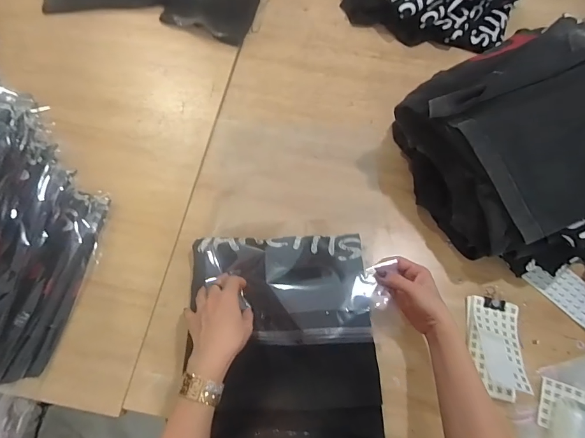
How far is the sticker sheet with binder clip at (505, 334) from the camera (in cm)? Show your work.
Edges: (488, 297), (507, 402)
Physical span ≈ 15.8 cm
Apparent span = √((507 - 488)² + (402 - 297)²) = 107 px
Focal length ≈ 370 px
Distance = focal length · physical span / apparent span = 370 · 15.8 / 107 = 54.6 cm
